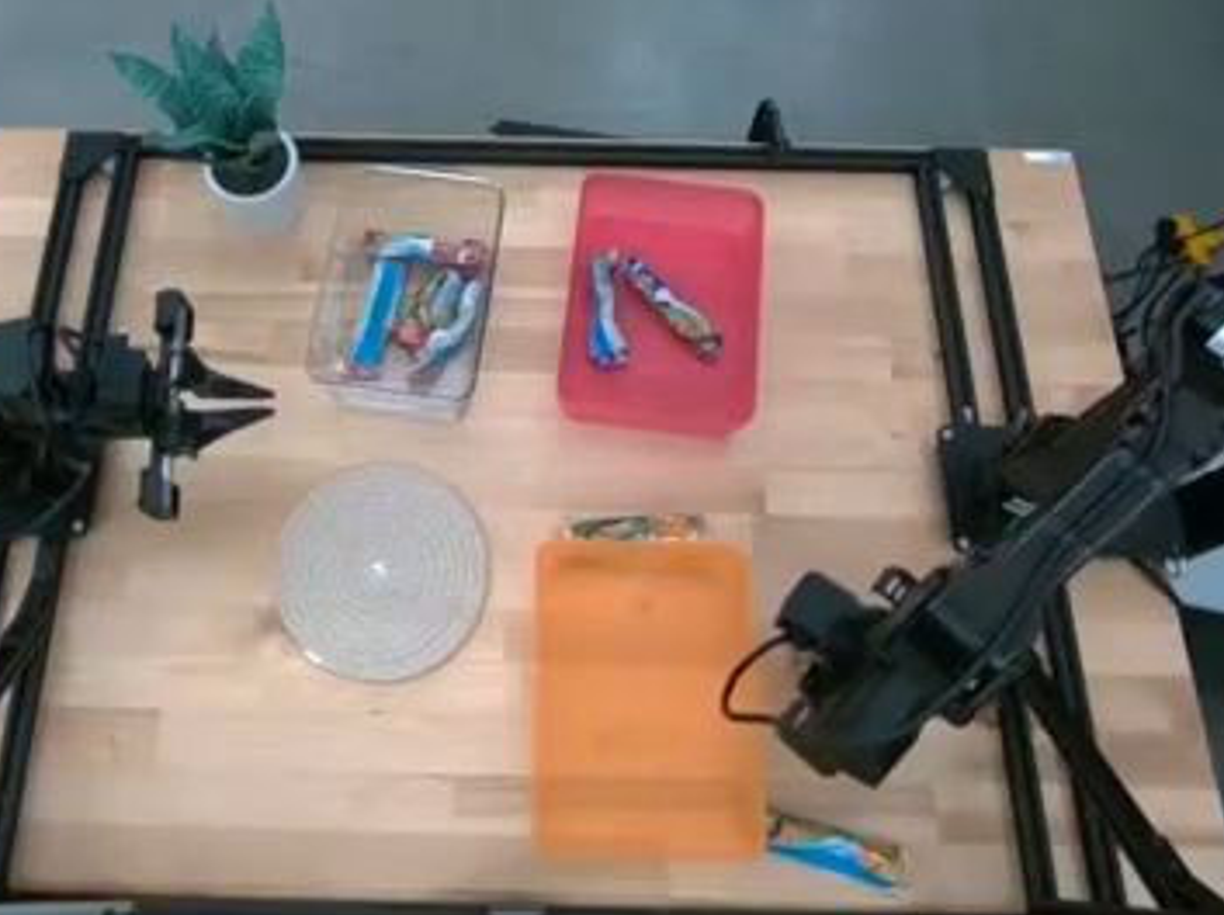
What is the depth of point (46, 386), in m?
0.825
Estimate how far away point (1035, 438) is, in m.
0.906
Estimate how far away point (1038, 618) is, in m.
0.705
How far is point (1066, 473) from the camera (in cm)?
88.8
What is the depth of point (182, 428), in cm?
85.9
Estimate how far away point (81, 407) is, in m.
0.862
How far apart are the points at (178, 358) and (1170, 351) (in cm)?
70.7
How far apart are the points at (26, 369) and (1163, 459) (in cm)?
75.3
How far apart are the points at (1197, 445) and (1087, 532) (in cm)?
8.3
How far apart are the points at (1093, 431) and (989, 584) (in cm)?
19.9
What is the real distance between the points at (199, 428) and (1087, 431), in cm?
68.6
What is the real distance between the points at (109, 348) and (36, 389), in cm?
6.0
